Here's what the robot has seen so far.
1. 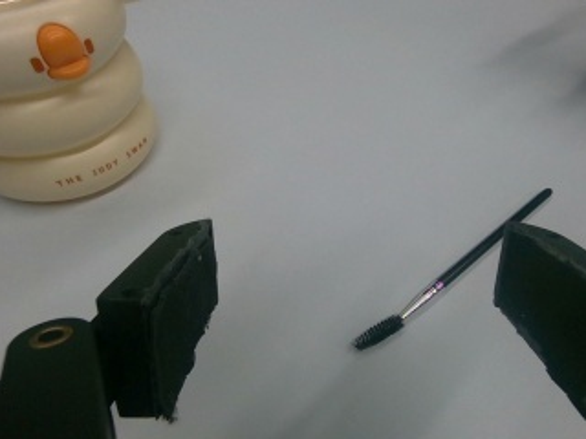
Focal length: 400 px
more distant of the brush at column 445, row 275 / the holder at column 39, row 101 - the brush
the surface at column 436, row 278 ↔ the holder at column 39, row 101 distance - 21.0 cm
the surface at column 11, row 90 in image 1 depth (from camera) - 17.4 cm
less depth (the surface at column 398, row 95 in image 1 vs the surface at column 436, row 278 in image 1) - the surface at column 436, row 278 in image 1
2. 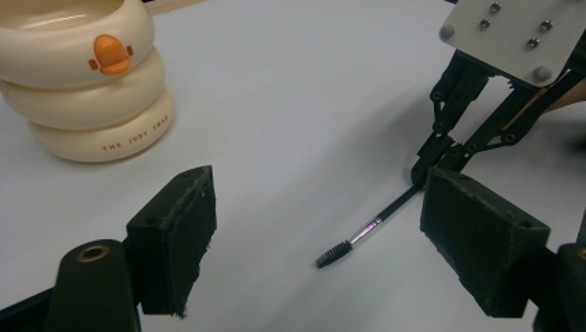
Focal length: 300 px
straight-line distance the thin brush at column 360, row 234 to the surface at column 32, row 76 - 22.1 cm
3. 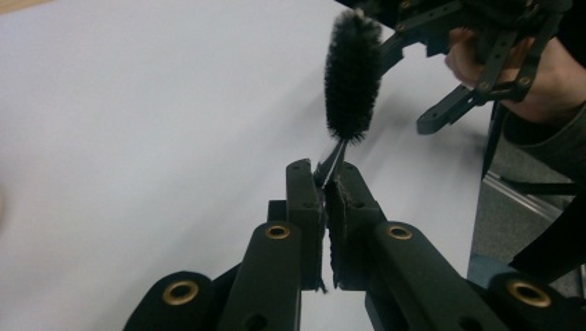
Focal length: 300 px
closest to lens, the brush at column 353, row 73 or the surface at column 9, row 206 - the brush at column 353, row 73
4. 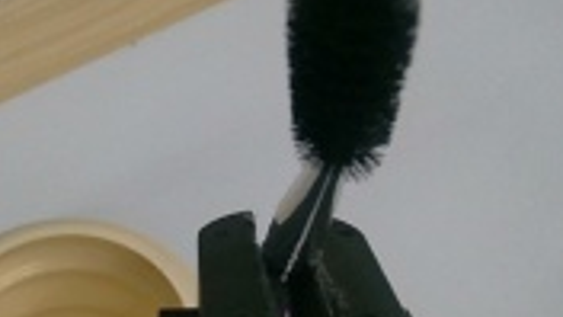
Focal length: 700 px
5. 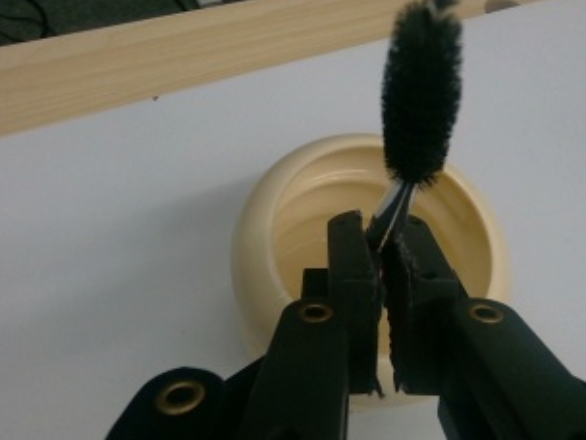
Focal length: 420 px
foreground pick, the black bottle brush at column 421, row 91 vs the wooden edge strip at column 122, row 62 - the black bottle brush
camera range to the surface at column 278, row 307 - 13.2 cm
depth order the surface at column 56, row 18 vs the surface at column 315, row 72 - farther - the surface at column 56, row 18
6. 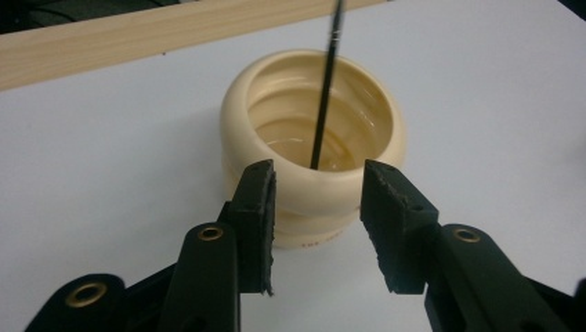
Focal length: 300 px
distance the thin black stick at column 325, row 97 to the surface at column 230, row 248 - 14.8 cm
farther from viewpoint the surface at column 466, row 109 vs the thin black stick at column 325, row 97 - the surface at column 466, row 109
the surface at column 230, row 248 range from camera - 6.6 cm
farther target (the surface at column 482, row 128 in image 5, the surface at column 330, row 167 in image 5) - the surface at column 482, row 128 in image 5
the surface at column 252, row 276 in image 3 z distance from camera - 6.1 cm
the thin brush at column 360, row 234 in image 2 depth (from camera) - 21.3 cm
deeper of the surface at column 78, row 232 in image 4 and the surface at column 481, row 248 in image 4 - the surface at column 481, row 248 in image 4
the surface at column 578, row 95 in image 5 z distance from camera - 32.0 cm
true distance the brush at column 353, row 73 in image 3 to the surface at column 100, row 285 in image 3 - 19.8 cm
